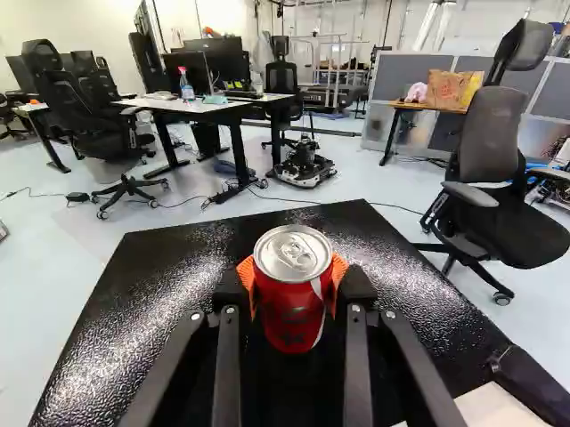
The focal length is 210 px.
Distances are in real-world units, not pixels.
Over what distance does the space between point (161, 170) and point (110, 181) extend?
1.693ft

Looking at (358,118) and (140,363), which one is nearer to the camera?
(140,363)

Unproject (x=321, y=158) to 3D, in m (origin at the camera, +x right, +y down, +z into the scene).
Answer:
(0.316, -0.721, 2.396)

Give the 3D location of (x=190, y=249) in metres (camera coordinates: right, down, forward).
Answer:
(-0.164, 0.043, 0.338)

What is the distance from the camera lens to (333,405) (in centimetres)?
18.2

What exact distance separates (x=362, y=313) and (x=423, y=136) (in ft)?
11.37

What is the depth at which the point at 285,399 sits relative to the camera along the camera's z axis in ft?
0.61

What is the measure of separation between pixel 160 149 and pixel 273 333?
382.4 centimetres

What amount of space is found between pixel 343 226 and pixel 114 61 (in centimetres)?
658.4

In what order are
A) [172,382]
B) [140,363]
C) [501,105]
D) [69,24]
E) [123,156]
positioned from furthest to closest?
[69,24] → [123,156] → [501,105] → [140,363] → [172,382]

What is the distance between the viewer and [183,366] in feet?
0.33

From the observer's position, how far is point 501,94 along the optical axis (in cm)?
93.3

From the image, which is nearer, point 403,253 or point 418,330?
point 418,330

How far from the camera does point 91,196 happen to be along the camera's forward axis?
2088 millimetres

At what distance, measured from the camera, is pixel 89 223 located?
5.654 ft

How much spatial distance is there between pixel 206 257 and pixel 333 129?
4.46 metres

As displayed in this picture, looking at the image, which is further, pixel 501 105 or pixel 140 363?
pixel 501 105

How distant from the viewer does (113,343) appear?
8.60 inches

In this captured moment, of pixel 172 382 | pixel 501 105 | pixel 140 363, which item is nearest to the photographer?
pixel 172 382

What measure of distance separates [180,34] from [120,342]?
23.989ft

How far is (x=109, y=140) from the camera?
152.7 cm

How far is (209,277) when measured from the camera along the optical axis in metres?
0.29

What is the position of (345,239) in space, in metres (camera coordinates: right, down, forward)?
(0.088, 0.029, 0.358)
